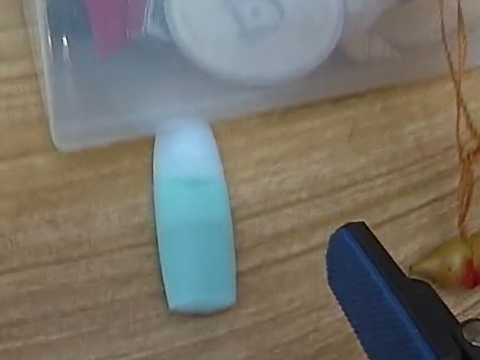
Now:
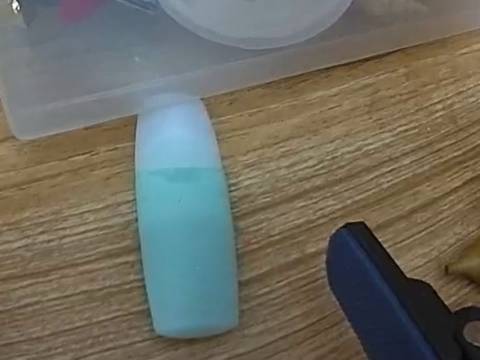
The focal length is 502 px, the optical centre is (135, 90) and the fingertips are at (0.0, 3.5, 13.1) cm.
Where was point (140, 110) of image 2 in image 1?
[158, 130]
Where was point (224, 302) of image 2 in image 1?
[225, 287]
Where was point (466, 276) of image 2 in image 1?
[428, 275]
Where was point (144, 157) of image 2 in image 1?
[161, 168]
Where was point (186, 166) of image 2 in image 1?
[195, 177]
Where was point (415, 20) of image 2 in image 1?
[390, 64]
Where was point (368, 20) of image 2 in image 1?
[350, 64]
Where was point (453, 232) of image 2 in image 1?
[417, 240]
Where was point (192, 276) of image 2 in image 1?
[199, 265]
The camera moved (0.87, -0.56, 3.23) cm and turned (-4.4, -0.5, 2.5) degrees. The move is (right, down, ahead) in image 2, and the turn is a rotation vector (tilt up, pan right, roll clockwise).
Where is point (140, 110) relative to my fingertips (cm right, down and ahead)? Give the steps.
In image 1: (158, 130)
Lens distortion: small
With the camera's turn undone = (158, 130) rotated by (4.4, 0.5, -2.5) degrees = (163, 90)
Disparity in x = 163 - 140 = 23 px
Pixels from centre = 163 - 135 = 28 px
Depth = (focal length * move right - pixels from centre * move ahead) / disparity = (502 * 0.87 - 28 * 3.23) / 23 = (436.74 - 90.44) / 23 = 346.3 / 23 = 15.1 cm
Right of the camera = (x - centre x) * depth / focal length = (140 - 135) * 15.1 / 502 = 0.2 cm
Down from the camera = (y - centre y) * depth / focal length = (110 - 90) * 15.1 / 502 = 0.6 cm
From the fingertips = (right, down, depth) - fingertips = (0.2, 0.6, 15.1) - (0.0, 3.5, 13.1) = (0.2, -2.9, 2.0) cm
Between the fingers? no
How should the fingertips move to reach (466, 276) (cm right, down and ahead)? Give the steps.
In image 1: (428, 275)
Lens distortion: too large to triangulate
Estimated depth ~ 12.1 cm
Right of the camera ~ 10.1 cm
Down from the camera ~ 5.7 cm
From the fingertips = (right, down, depth) - fingertips = (10.1, 5.7, 12.1) - (0.0, 3.5, 13.1) = (10.1, 2.2, -1.0) cm
Between the fingers? no
